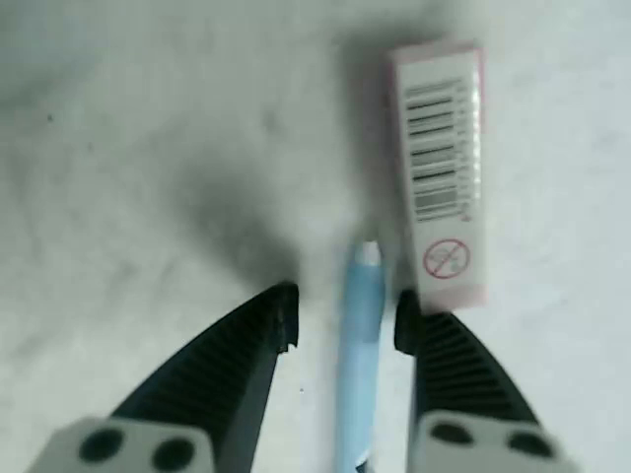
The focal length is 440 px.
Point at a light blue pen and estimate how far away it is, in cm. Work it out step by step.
Position in the image: (360, 336)
Edges: (338, 355), (377, 358)
Apparent size = √((377 − 338)² + (358 − 355)²) = 39 px
Actual size ≈ 1.4 cm
Distance from the camera = focal length × actual size ÷ apparent size = 440 × 1.4 ÷ 39 = 15.8 cm
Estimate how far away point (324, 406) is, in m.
0.173
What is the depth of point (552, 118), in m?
0.125
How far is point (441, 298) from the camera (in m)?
0.132
